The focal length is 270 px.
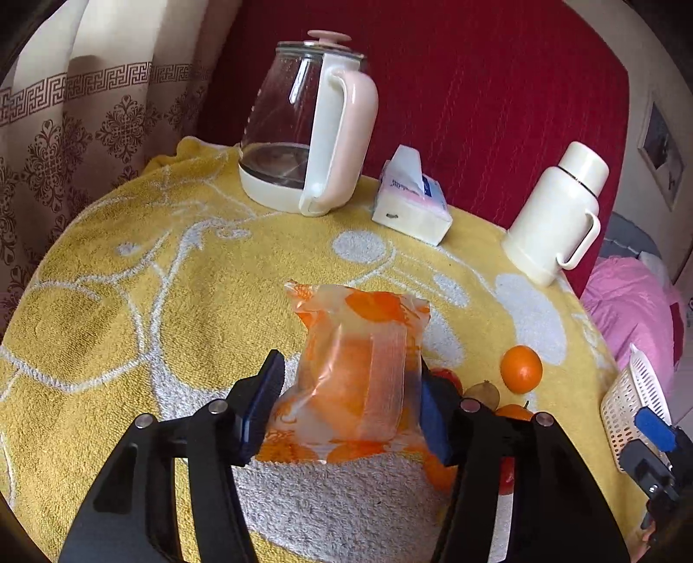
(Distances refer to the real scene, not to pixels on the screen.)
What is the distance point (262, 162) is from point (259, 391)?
247 millimetres

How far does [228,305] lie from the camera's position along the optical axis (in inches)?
6.56

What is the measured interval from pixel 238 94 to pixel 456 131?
2.330 feet

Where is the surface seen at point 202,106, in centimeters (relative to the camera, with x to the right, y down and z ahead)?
(-46.7, -59.3, 64.4)

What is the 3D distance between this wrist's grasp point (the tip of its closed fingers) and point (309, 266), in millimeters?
104

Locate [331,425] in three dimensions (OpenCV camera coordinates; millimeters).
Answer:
(-4, 47, 81)

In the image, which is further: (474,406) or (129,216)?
(129,216)

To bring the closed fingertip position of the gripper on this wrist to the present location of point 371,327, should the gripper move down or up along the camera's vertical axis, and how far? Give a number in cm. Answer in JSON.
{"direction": "up", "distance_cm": 1.9}

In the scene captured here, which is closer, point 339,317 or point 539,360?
point 339,317

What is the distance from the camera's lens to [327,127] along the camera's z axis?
204mm

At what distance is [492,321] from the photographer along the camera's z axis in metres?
0.24

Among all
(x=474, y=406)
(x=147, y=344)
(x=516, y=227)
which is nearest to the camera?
(x=474, y=406)

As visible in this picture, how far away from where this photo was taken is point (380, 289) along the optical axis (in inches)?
8.62

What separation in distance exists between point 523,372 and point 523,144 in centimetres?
91.6

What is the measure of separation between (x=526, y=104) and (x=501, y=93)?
4.59 inches

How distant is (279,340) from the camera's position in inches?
6.39

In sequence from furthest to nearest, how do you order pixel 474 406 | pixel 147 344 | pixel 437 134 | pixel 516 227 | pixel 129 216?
pixel 437 134 → pixel 516 227 → pixel 129 216 → pixel 147 344 → pixel 474 406

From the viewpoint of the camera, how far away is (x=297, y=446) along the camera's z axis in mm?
77

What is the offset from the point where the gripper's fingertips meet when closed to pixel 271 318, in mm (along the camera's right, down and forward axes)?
(-48, -13, 40)

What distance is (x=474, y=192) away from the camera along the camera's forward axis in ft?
2.56

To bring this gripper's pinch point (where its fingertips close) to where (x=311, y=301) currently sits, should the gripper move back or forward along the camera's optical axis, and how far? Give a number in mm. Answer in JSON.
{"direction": "back", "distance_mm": 26}

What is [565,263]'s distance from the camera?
1.024ft

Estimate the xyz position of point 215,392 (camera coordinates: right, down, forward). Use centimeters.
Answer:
(-7.0, 5.8, 12.6)

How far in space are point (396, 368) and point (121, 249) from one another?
22.4cm

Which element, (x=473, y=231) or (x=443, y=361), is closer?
(x=443, y=361)

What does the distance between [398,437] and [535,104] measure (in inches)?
44.05

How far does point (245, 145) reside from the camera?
10.00 inches
